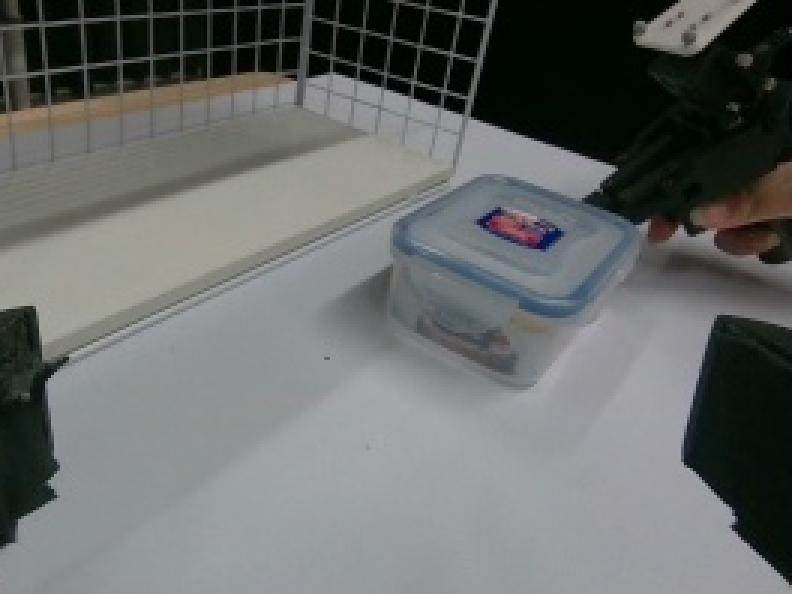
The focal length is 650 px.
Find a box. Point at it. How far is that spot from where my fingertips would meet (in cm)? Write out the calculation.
Where the fingertips would meet: pixel (361, 355), depth ≈ 11.4 cm
Box: pixel (514, 259), depth ≈ 28.9 cm
Forward = object depth - fingertip depth = 28.9 - 11.4 = 17.5 cm
Right of the fingertips ≈ 8.3 cm
Down from the fingertips ≈ -3.1 cm
Straight-line distance = √(forward² + right² + down²) = √(17.5² + 8.3² + (-3.1)²) = 19.6 cm
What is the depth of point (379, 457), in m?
0.251
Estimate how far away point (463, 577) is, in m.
0.211
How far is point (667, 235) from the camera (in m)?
0.387
